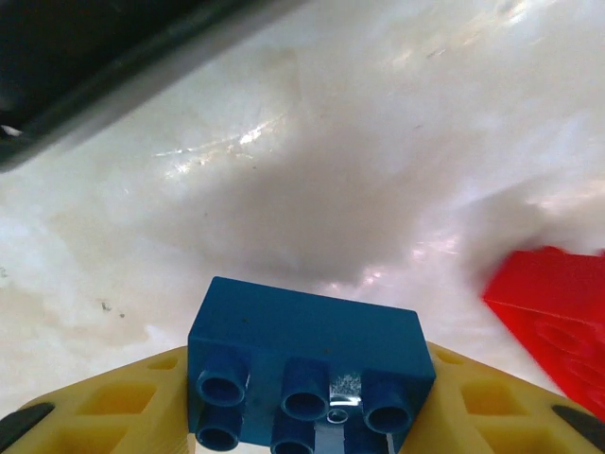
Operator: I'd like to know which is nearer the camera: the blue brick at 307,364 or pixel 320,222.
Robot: Of the blue brick at 307,364 and pixel 320,222, nearest the camera position is the blue brick at 307,364.
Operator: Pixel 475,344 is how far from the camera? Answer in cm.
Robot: The camera is separated from pixel 475,344 by 12.6 cm.
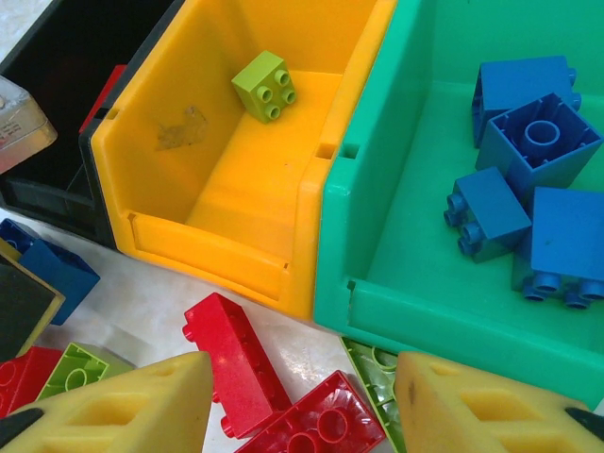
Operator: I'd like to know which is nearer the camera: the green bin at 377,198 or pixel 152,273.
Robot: Of the green bin at 377,198 and pixel 152,273, nearest the camera position is the green bin at 377,198.
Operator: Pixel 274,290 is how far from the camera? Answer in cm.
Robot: The camera is separated from pixel 274,290 by 16.9 cm.
